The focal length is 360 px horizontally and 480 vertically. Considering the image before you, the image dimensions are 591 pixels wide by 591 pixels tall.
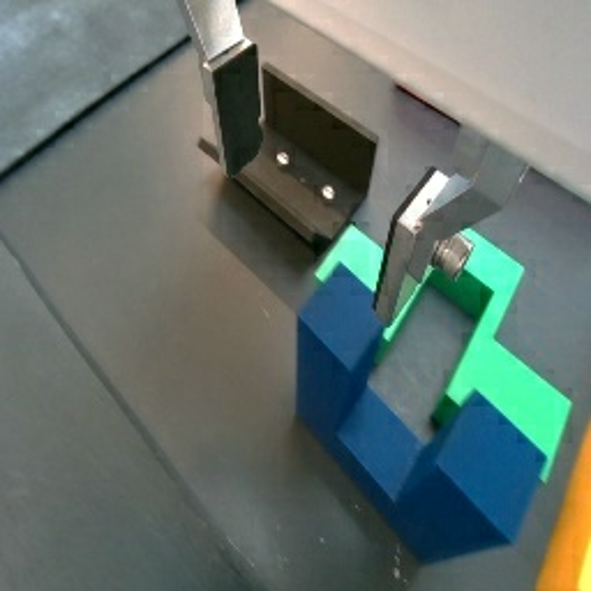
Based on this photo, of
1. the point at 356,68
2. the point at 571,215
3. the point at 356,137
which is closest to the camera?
the point at 356,137

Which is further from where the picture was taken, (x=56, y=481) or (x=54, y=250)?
(x=54, y=250)

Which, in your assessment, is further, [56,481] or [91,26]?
[91,26]

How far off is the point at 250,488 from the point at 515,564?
0.157 meters

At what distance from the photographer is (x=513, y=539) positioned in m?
0.121

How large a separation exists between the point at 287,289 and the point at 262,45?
0.258 m

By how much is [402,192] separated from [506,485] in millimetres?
230

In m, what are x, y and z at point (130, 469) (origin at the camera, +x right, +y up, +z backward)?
(-0.091, -0.075, -0.206)

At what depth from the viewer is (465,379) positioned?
0.218 meters

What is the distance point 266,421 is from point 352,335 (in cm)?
10.8

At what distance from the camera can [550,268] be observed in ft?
0.942

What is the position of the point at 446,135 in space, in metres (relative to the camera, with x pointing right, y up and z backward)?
(0.155, 0.118, -0.353)

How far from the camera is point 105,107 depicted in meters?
0.375

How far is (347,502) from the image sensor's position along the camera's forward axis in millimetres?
219

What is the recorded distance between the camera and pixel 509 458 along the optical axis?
132 mm

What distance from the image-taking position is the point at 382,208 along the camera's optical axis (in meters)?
0.314

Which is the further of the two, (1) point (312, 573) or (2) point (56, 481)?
(1) point (312, 573)

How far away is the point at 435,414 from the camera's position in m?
0.234

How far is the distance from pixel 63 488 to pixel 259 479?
0.106 metres

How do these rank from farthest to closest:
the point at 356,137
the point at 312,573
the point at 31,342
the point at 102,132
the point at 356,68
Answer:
the point at 356,68 → the point at 102,132 → the point at 356,137 → the point at 31,342 → the point at 312,573

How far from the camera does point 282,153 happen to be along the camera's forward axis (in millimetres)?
332

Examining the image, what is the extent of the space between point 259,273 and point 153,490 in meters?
0.138

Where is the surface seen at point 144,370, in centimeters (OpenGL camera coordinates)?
(-10.3, -4.0, -25.4)
